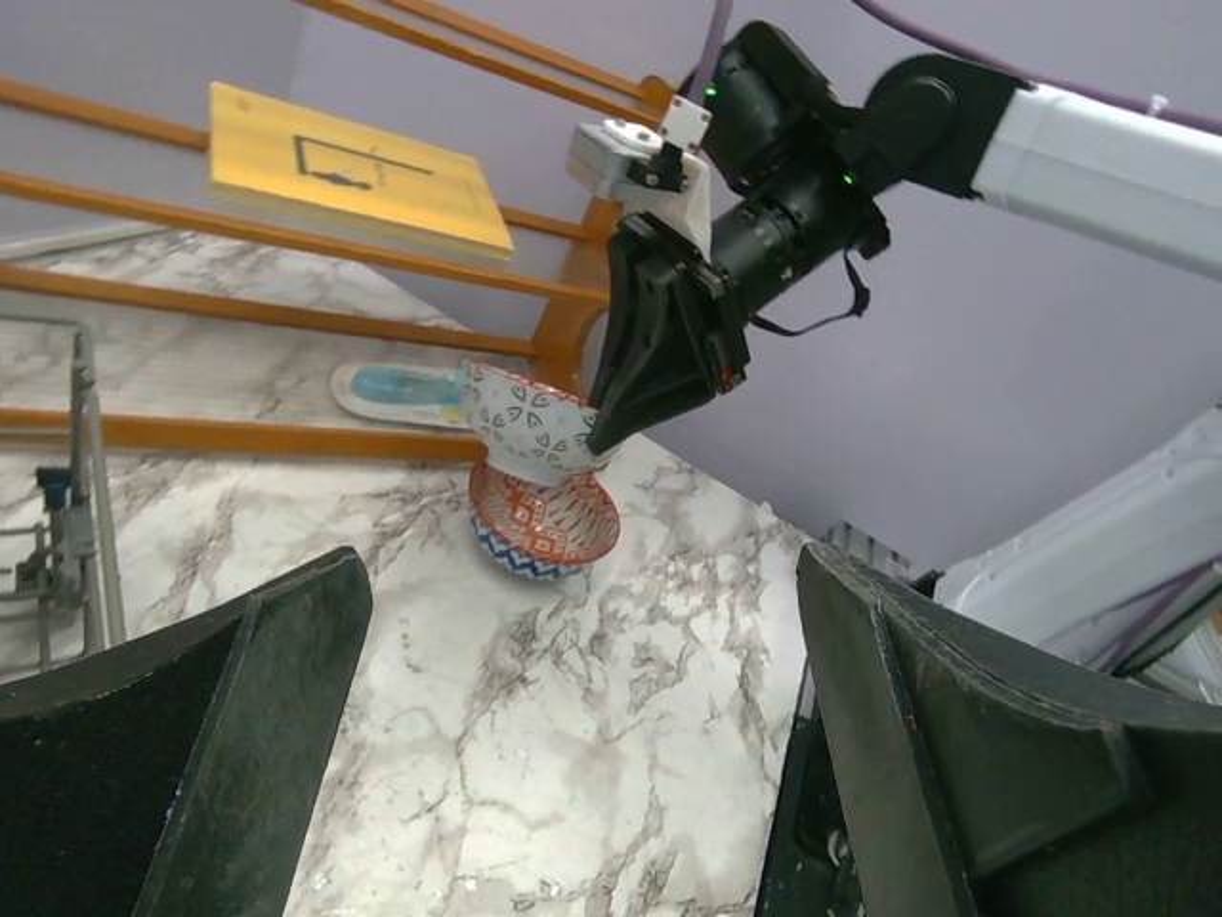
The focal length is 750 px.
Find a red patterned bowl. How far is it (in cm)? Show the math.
Location: (545, 533)
Opposite edges: (473, 517), (617, 533)
Span in the image = √((617 - 473)² + (533 - 517)²) = 145 px
True span ≈ 10.9 cm
Depth = focal length × true span / span in the image = 750 × 10.9 / 145 = 56.4 cm
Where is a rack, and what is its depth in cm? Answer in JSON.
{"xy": [592, 94], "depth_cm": 54.0}
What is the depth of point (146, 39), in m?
0.623
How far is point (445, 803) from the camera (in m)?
0.407
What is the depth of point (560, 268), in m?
0.717
